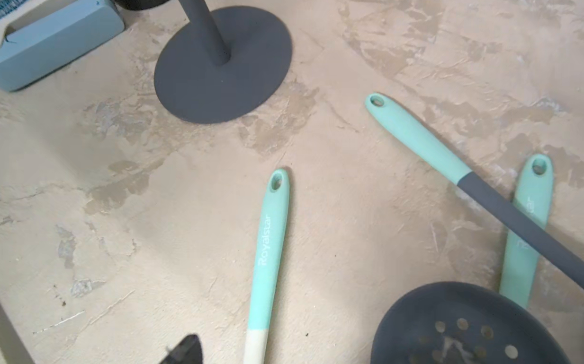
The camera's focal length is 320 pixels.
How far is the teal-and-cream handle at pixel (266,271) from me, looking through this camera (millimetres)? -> About 226 millimetres from the camera.
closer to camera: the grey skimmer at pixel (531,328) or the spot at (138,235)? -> The grey skimmer at pixel (531,328) is nearer the lens.
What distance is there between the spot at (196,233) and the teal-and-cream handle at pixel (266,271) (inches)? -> That's roughly 2.8 inches.
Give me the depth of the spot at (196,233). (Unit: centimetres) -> Estimated at 26.1 centimetres.
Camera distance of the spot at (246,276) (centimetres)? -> Approximately 23.9 centimetres.
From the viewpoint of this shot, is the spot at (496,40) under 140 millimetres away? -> no
